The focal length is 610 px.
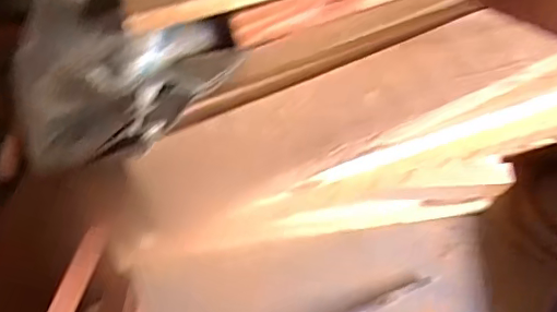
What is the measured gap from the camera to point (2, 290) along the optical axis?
1.339m

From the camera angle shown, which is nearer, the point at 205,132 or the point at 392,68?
the point at 205,132

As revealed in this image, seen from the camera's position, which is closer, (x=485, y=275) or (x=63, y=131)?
(x=63, y=131)

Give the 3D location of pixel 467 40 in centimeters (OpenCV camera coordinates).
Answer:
(19.6, -12.0, 67.2)

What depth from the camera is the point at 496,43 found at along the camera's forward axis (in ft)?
2.222

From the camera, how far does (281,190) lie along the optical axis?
61.1 cm

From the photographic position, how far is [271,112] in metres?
0.587

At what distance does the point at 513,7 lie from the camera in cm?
47.5

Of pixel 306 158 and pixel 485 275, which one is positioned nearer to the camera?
pixel 306 158

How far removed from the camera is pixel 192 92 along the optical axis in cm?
59.5

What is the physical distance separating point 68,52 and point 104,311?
633 millimetres

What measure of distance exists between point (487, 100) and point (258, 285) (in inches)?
12.62

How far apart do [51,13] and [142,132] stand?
21.9 cm

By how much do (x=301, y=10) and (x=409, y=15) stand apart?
5.02 inches

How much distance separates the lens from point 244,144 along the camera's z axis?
562 millimetres

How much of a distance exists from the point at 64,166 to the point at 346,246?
1.105 feet

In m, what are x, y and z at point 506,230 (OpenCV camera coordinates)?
(0.292, 0.097, 0.819)

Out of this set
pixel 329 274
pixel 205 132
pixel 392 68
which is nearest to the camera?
pixel 205 132

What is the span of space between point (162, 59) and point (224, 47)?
0.230ft

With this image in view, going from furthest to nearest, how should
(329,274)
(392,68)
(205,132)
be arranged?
(329,274) → (392,68) → (205,132)

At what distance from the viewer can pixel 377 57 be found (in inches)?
25.27

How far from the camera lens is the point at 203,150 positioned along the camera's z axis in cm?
55.1

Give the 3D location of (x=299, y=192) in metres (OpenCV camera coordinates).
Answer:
(0.021, 0.038, 0.637)
